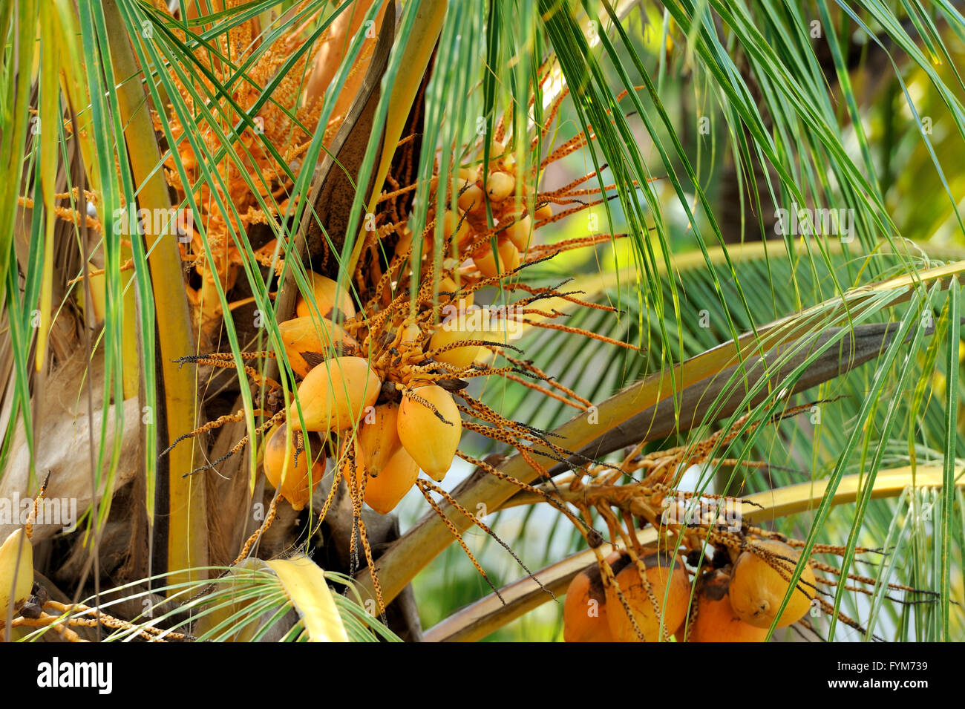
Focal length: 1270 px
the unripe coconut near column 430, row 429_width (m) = 0.1
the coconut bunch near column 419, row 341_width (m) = 0.7
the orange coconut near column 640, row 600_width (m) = 0.2
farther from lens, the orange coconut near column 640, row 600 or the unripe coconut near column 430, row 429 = orange coconut
